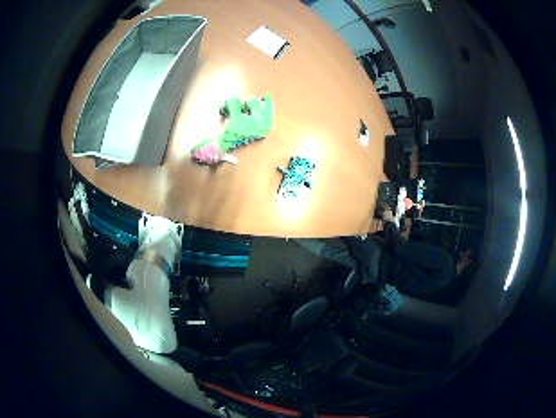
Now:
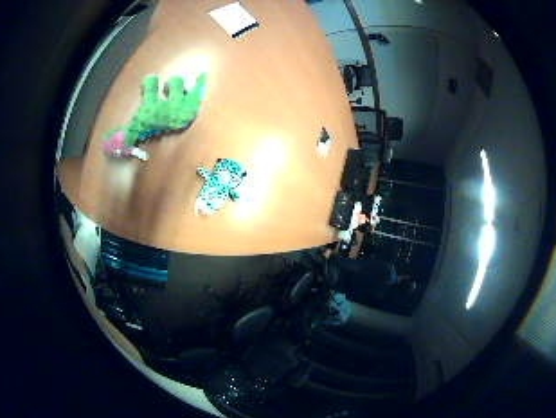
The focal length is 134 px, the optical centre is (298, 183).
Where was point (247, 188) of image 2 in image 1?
[315, 178]
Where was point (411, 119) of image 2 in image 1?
[439, 96]
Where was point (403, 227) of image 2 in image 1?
[450, 212]
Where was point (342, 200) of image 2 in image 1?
[387, 186]
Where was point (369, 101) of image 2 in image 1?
[395, 86]
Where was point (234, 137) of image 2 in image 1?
[299, 140]
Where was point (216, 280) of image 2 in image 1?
[274, 275]
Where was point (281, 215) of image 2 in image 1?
[339, 201]
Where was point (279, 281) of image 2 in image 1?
[331, 276]
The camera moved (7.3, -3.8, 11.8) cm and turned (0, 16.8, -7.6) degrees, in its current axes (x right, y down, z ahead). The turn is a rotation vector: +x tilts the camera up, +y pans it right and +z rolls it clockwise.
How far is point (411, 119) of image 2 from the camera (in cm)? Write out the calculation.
In image 1: (439, 96)
Lens distortion: too large to triangulate
Depth ~ 234.4 cm
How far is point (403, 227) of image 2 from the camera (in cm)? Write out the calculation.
In image 1: (450, 212)
Lens distortion: too large to triangulate
Depth ~ 430.5 cm
